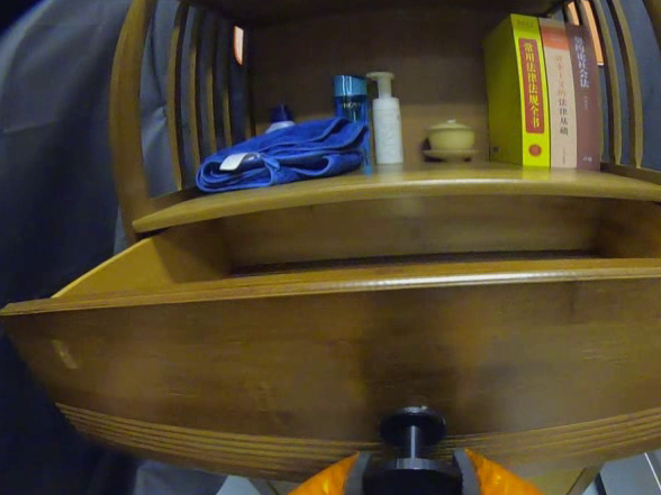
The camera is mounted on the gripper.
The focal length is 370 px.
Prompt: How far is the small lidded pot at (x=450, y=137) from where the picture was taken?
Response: 518 millimeters.

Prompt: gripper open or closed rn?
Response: Partly open

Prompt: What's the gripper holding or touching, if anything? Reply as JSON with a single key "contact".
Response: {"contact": "black drawer knob"}

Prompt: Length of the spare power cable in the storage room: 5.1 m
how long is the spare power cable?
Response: 5.1 m

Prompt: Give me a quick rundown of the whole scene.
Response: A wooden cabinet with slatted sides has its drawer pulled out toward the camera. The shelf above holds a blue cloth, a few bottles, a small lidded pot on a saucer and three thick books with Chinese titles. Dark fabric hangs on the left.

